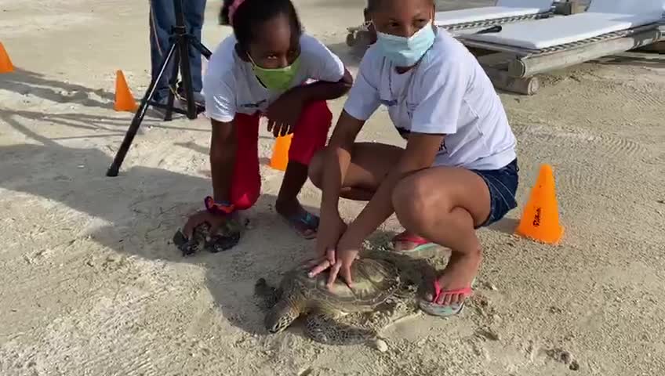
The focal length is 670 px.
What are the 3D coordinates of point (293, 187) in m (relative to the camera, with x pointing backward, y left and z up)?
(-2.74, 0.16, 0.00)

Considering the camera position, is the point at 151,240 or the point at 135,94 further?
the point at 135,94

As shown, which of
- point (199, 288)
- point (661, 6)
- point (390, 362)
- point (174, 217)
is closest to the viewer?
point (390, 362)

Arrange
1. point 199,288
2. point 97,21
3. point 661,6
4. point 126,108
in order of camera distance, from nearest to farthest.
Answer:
point 199,288
point 126,108
point 661,6
point 97,21

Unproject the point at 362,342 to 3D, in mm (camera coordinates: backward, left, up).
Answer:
(-2025, -91, -465)

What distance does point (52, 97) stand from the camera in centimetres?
463

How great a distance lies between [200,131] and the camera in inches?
154

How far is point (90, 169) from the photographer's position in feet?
11.1

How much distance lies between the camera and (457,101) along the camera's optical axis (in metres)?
2.04

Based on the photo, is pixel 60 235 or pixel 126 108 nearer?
pixel 60 235

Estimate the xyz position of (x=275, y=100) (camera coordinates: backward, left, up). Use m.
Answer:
(-2.59, 0.22, 0.34)

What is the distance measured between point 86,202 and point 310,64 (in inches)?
48.9

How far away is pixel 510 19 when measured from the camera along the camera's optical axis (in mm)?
5836

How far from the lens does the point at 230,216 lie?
8.86 feet

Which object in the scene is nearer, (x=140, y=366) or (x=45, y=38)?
(x=140, y=366)

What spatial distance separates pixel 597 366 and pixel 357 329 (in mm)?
701

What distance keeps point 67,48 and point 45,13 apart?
212 cm

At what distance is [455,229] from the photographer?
2.11 m

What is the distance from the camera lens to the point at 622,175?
10.5 ft

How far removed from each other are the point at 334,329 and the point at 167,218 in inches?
43.5

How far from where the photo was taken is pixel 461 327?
2.11 meters

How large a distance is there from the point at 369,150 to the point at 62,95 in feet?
9.98

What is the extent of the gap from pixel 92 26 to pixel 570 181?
19.0 feet
